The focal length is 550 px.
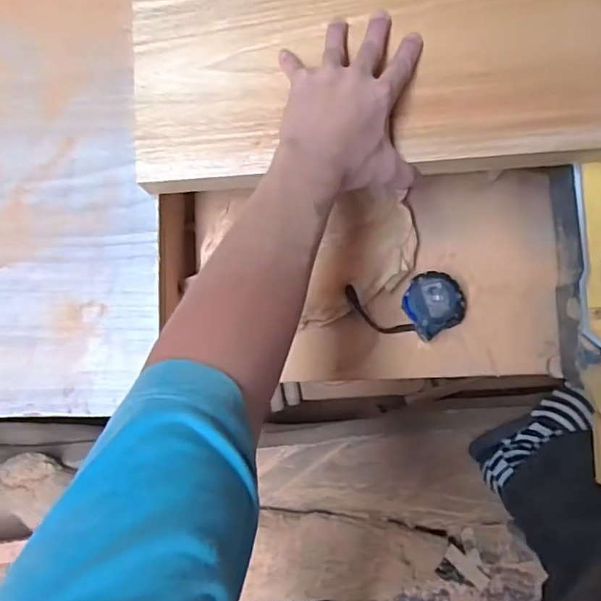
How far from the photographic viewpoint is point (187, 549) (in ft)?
0.71

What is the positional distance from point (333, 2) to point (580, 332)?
1.217ft

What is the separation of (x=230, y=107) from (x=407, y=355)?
30.7cm

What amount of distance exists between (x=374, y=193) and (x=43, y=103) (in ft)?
1.14

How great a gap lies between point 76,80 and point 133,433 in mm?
448

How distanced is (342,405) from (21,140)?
102.3 centimetres

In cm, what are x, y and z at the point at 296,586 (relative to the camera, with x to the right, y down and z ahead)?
(-0.8, 57.0, 106.4)

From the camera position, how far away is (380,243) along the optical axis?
58.7 centimetres

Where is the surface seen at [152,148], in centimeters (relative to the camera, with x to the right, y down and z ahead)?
(-13.4, -13.5, 50.4)

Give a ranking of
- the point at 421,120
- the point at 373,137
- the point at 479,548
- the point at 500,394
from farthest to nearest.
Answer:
the point at 479,548, the point at 500,394, the point at 421,120, the point at 373,137

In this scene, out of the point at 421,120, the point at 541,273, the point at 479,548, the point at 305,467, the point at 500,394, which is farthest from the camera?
the point at 479,548

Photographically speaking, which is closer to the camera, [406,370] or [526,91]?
[526,91]

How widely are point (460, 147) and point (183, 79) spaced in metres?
0.26

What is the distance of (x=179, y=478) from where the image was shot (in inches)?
9.06

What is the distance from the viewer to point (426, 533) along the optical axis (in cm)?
120.2

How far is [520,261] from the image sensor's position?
0.59 meters

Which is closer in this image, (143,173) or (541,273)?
(143,173)

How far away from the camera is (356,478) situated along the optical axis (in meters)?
1.04

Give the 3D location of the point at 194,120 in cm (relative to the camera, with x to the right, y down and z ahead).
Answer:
(-9.7, -16.3, 51.3)

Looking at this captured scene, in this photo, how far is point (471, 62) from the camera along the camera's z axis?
51.1 centimetres

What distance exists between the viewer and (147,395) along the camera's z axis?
25.8 centimetres

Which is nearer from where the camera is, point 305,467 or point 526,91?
point 526,91

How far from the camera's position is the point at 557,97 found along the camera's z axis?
50.1 centimetres
